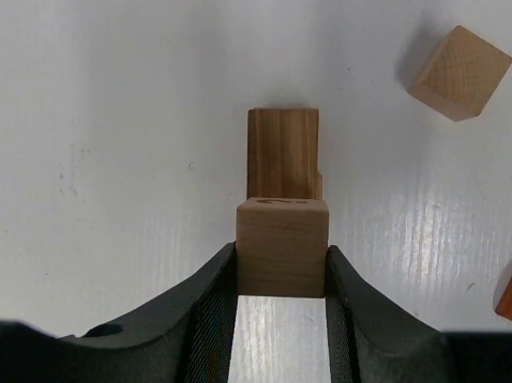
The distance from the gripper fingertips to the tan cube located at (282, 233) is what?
2.0 cm, roughly.
